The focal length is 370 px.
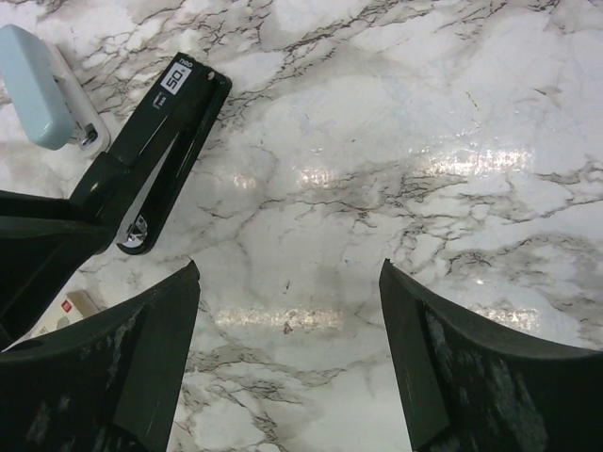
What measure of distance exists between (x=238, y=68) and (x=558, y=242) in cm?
23.6

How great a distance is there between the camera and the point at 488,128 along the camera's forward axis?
0.732 ft

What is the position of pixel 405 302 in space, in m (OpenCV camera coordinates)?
(0.031, 0.023, 0.114)

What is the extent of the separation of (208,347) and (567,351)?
0.826ft

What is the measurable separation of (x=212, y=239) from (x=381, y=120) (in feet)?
0.48

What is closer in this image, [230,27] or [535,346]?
[535,346]

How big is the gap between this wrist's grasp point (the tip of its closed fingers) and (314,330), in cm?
11.9

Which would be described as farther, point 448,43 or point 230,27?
point 230,27

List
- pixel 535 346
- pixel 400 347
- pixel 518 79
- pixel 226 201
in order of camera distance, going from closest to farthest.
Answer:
pixel 535 346, pixel 400 347, pixel 518 79, pixel 226 201

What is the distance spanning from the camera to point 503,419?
61 millimetres

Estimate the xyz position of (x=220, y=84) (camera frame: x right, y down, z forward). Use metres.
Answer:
(-0.059, -0.100, 0.256)

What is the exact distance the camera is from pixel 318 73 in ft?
0.81

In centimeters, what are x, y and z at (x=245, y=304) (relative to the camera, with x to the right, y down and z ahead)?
(-4.3, 5.6, 26.9)

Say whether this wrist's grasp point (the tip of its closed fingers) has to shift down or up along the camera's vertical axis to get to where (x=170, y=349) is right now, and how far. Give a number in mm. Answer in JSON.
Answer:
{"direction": "down", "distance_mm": 19}

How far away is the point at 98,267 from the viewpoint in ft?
0.98

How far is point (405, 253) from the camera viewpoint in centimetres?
23.9

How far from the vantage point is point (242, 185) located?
265mm

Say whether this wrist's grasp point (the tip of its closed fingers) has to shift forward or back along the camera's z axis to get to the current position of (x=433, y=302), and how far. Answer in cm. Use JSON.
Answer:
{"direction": "back", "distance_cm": 4.6}

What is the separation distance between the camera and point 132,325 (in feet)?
0.30

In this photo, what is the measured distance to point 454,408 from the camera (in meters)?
0.08

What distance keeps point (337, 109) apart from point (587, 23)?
148mm

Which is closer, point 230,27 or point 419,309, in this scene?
point 419,309

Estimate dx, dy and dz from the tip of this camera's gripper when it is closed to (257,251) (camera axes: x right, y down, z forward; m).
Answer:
(-0.027, -0.003, 0.115)

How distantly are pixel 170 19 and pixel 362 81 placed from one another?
0.507ft

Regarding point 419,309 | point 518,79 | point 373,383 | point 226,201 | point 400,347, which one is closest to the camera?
point 419,309

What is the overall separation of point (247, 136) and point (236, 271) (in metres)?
0.10

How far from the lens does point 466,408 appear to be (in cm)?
7.2
